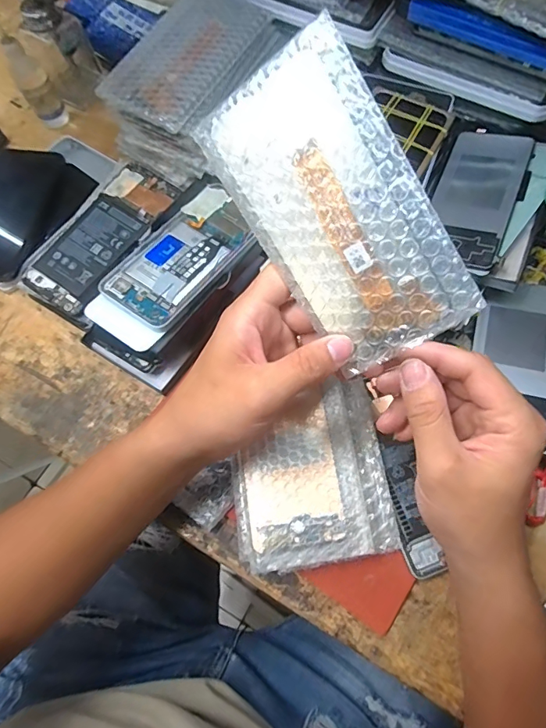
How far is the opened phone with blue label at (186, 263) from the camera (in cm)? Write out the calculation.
Edges: (231, 199), (123, 308)
Actual size ~ 13.9 cm
Size in pixels = sqrt((231 - 123)**2 + (308 - 199)**2) = 153 px
Focal length ~ 440 px
Depth = focal length * actual size / size in pixels = 440 * 13.9 / 153 = 40.0 cm
